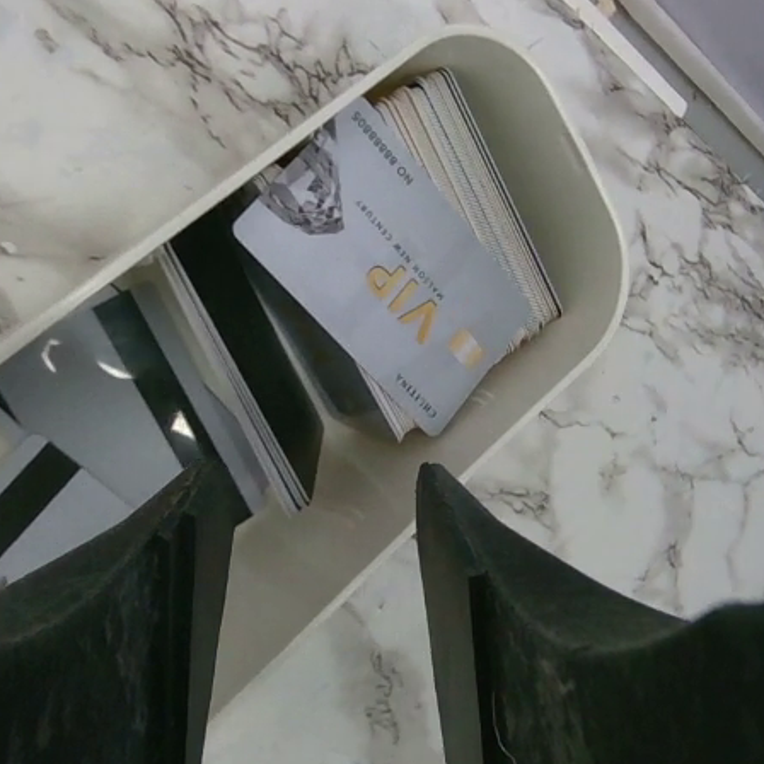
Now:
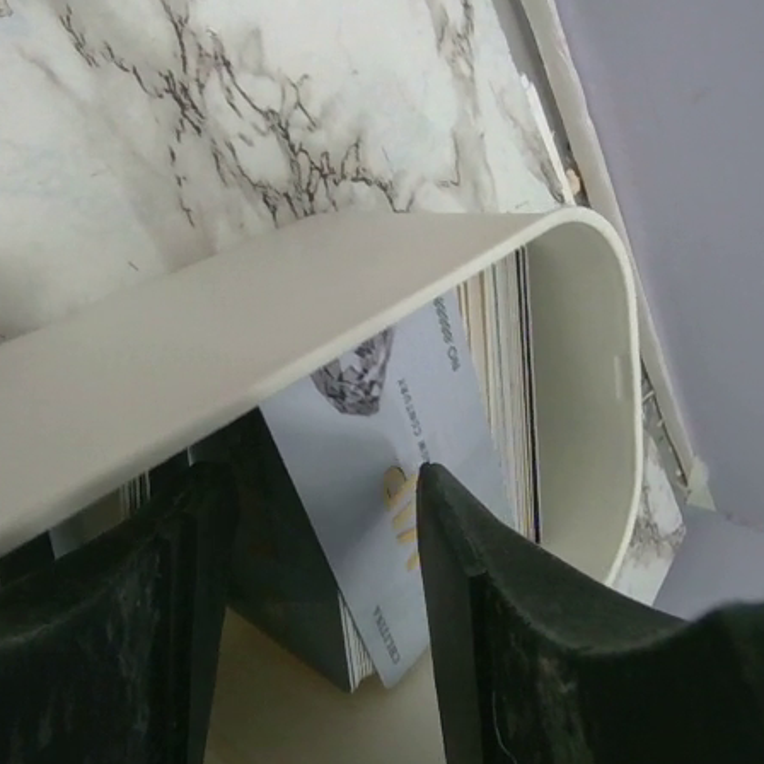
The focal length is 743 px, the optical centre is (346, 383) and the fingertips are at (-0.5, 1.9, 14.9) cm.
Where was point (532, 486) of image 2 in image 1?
[537, 270]
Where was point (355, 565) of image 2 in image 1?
[365, 340]
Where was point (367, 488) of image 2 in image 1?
[355, 284]
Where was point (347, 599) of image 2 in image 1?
[366, 369]
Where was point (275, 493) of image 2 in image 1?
[268, 292]
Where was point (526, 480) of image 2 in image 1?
[528, 266]
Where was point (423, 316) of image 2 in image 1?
[359, 148]
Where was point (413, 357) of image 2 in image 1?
[363, 181]
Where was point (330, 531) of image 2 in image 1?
[331, 318]
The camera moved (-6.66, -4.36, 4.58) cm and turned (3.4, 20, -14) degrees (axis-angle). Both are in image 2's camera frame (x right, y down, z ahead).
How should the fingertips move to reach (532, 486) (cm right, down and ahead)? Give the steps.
In image 1: (537, 270)
Lens distortion: small
Corrected for the turn = (537, 270) rotated by (-3.4, -20, 14) degrees = (291, 334)
Shift in x = 291 - 532 = -241 px
Pixels from centre = 291 - 346 = -55 px
Depth = (focal length * move right - pixels from centre * move ahead) / shift = (743 * (-6.66) - (-55) * 4.58) / (-241) = (-4948.38 - (-251.9)) / (-241) = -4696.48 / (-241) = 19.5 cm
Right of the camera = (x - centre x) * depth / focal length = (532 - 346) * 19.5 / 743 = 4.9 cm
Down from the camera = (y - centre y) * depth / focal length = (486 - 383) * 19.5 / 743 = 2.7 cm
Offset = (right, down, depth) - fingertips = (4.9, 2.7, 19.5) - (-0.5, 1.9, 14.9) = (5.4, 0.8, 4.6) cm
Between the fingers? no
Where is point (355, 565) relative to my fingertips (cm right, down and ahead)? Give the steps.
In image 1: (365, 340)
Lens distortion: small
Corrected for the turn = (365, 340) rotated by (-3.4, -20, 14) degrees = (105, 356)
Shift in x = 105 - 355 = -250 px
Pixels from centre = 105 - 346 = -241 px
Depth = (focal length * move right - pixels from centre * move ahead) / shift = (743 * (-6.66) - (-241) * 4.58) / (-250) = (-4948.38 - (-1103.78)) / (-250) = -3844.6 / (-250) = 15.4 cm
Right of the camera = (x - centre x) * depth / focal length = (355 - 346) * 15.4 / 743 = 0.2 cm
Down from the camera = (y - centre y) * depth / focal length = (565 - 383) * 15.4 / 743 = 3.8 cm
Offset = (right, down, depth) - fingertips = (0.2, 3.8, 15.4) - (-0.5, 1.9, 14.9) = (0.7, 1.9, 0.5) cm
Between the fingers? maybe
